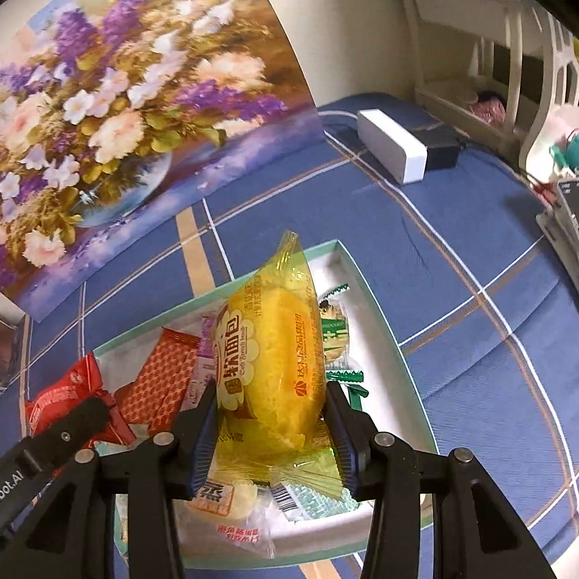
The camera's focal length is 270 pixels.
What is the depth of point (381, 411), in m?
0.18
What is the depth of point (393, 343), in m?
0.18
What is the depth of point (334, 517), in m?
0.16
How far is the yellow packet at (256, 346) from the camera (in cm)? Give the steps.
True size ≈ 4.4 cm
Opposite edges: (214, 348), (322, 345)
Size in the image = √((322 − 214)² + (348 − 345)²) = 108 px
Depth = focal length × true size ÷ size in the image = 270 × 4.4 ÷ 108 = 11.0 cm
